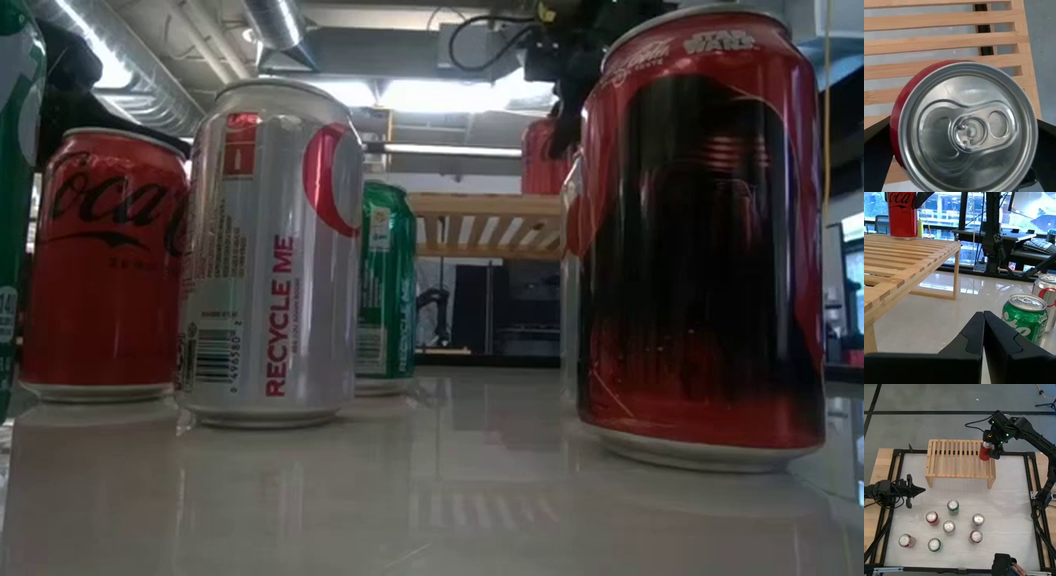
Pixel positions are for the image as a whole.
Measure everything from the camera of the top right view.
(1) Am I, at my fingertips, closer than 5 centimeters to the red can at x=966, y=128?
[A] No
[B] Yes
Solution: [B]
